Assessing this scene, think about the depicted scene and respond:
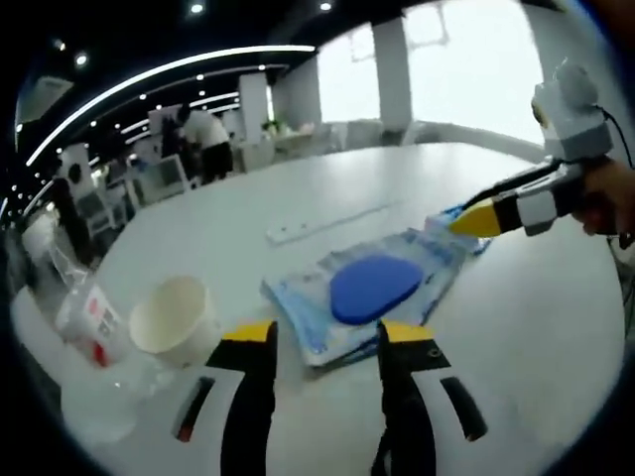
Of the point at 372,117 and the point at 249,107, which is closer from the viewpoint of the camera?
the point at 372,117

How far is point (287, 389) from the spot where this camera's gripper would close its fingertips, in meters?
0.074

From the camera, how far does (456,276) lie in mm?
211

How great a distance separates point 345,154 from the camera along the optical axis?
961 millimetres

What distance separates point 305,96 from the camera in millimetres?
4197

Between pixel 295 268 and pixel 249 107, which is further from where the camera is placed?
pixel 249 107

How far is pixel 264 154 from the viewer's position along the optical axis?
2736 mm

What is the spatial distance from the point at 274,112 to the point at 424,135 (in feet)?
15.910

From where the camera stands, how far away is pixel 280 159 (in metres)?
2.856

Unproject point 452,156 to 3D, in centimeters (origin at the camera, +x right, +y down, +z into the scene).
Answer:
(64.4, -38.8, 87.9)

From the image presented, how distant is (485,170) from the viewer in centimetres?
65.5

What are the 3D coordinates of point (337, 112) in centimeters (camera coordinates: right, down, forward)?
(22.8, -229.3, 355.8)

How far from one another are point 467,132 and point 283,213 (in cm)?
236.9

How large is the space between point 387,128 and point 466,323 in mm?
2585

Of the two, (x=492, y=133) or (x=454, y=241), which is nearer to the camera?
(x=454, y=241)

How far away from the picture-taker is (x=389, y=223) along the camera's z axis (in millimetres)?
335

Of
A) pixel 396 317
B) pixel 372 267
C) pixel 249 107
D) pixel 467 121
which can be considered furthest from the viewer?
pixel 249 107

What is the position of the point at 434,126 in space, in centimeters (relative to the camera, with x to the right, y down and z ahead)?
(131.8, -129.5, 208.7)

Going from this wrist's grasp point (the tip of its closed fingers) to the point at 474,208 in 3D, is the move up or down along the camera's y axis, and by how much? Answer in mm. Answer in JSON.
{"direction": "up", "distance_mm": 71}

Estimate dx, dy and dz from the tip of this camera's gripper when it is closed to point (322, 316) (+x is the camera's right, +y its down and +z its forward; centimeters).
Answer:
(0.0, 2.6, 5.6)

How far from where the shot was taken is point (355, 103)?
3.107 meters

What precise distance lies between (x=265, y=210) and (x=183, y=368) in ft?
1.195

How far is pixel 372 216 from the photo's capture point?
0.362 metres

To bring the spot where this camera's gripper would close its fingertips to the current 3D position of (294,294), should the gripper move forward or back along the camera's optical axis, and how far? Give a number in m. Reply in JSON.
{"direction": "forward", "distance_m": 0.078}

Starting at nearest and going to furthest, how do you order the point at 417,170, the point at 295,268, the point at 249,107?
the point at 295,268, the point at 417,170, the point at 249,107

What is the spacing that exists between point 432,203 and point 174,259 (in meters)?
0.501

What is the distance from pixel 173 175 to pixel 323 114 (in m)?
3.337
